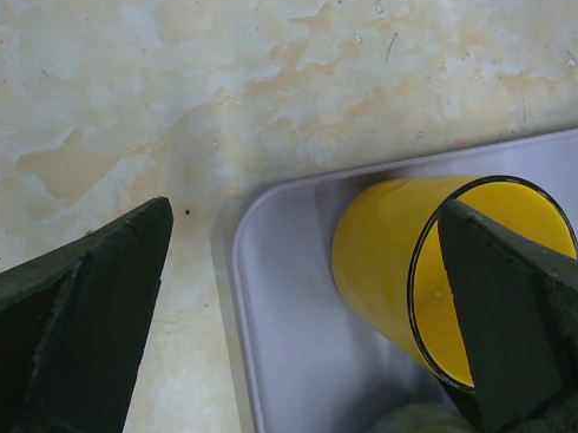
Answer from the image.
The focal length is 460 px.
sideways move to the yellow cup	right 3 cm
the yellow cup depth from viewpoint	19 cm
